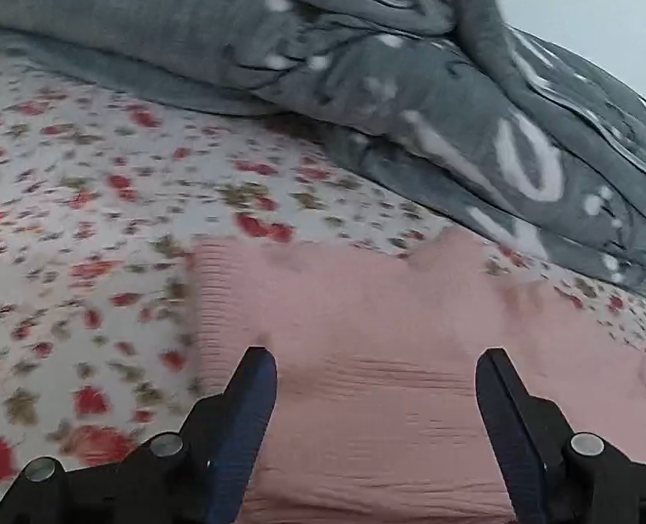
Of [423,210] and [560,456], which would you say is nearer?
[560,456]

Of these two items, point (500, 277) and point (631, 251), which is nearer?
point (500, 277)

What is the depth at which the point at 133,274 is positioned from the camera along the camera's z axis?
0.211 m

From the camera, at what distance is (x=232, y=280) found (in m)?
0.202

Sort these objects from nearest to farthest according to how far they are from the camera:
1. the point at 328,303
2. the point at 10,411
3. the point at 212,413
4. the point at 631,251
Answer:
the point at 212,413
the point at 10,411
the point at 328,303
the point at 631,251

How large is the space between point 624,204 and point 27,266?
0.519m

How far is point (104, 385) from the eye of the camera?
0.522 ft

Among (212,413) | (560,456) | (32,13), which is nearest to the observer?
(560,456)

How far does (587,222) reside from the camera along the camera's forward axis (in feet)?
1.332

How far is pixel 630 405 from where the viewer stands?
250mm

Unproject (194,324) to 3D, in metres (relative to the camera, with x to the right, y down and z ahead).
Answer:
(-0.061, 0.029, 0.206)

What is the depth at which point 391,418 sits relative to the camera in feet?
0.571

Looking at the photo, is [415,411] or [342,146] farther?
[342,146]

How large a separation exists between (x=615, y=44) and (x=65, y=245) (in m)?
0.836

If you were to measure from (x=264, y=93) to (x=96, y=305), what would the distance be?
0.256 m

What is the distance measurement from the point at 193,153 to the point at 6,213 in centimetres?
16.5

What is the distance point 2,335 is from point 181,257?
108 mm

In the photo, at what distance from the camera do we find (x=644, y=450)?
8.11 inches

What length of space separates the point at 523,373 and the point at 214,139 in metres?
0.298

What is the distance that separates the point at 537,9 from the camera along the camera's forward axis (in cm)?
58.6

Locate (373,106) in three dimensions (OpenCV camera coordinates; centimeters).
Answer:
(4.1, -13.0, 35.9)

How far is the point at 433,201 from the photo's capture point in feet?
1.311

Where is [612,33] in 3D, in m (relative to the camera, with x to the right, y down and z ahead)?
(0.493, -0.399, 0.586)
